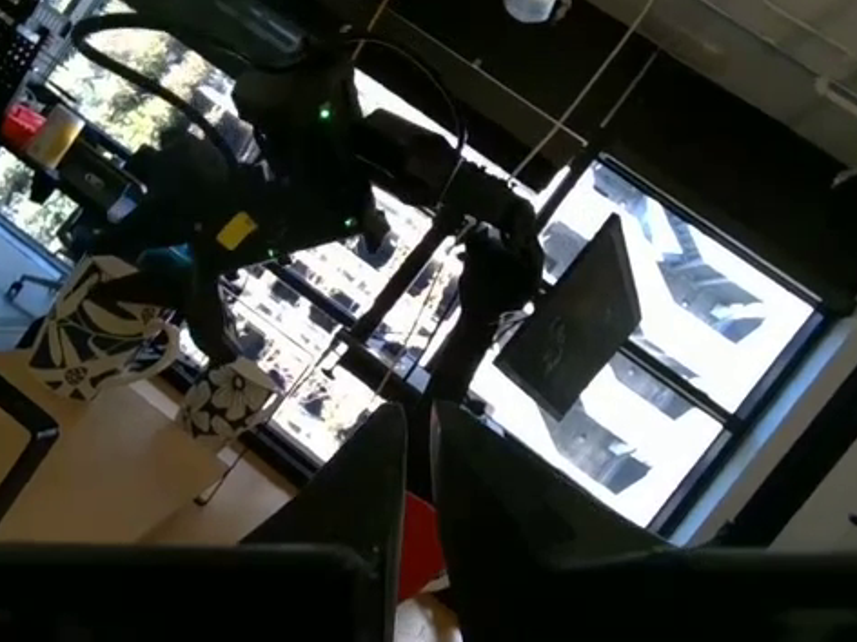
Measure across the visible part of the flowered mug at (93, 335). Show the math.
True size ≈ 9.5 cm
Opposite edges: (62, 289), (126, 383)
Size in the image = √((126 − 62)² + (383 − 289)²) = 114 px
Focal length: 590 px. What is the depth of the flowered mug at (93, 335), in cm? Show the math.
Distance from the camera = focal length × true size / size in the image = 590 × 9.5 / 114 = 49.2 cm
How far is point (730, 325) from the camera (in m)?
3.069
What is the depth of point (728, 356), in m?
3.085
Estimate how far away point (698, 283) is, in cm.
307.7
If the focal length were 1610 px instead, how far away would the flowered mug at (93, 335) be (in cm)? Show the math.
Distance from the camera = focal length × true size / size in the image = 1610 × 9.5 / 114 = 134.2 cm
